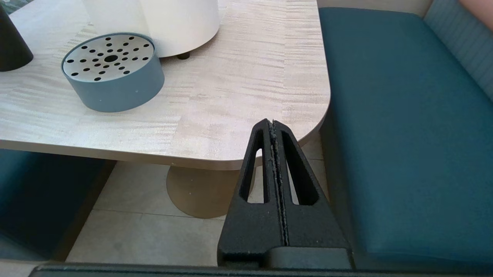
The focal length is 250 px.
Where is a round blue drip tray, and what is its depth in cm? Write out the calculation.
Location: (111, 70)
Endpoints: (72, 86), (158, 57)
Span in pixels = √((158 − 72)² + (86 − 57)²) = 91 px
Physical span ≈ 11.3 cm
Depth = focal length × physical span ÷ span in pixels = 250 × 11.3 ÷ 91 = 31.0 cm
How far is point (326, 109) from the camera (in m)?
0.331
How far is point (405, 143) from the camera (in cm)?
69.5
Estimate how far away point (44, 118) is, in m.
0.327
